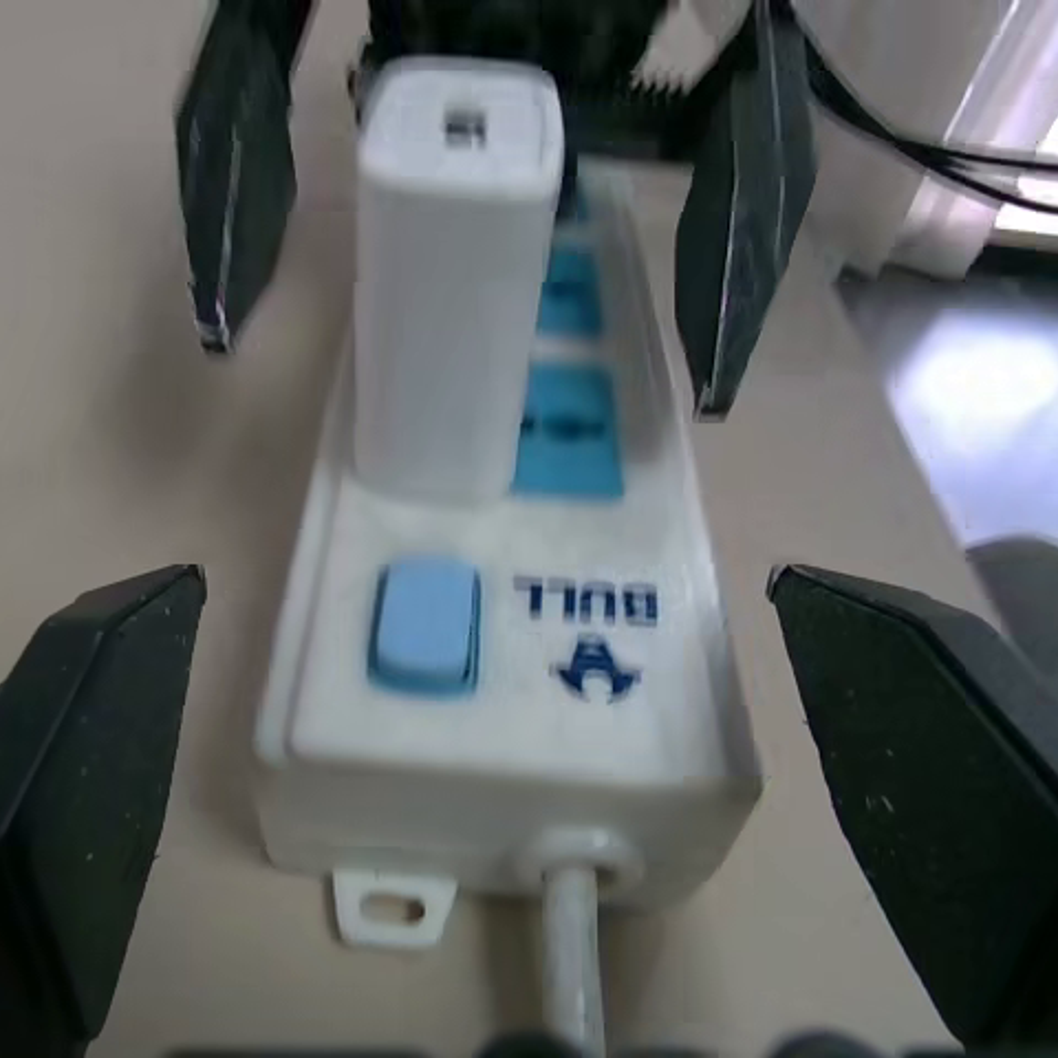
Hey, how wide's the switch? Tell me briefly.
Answer:
The switch is roughly 0.012 meters across.
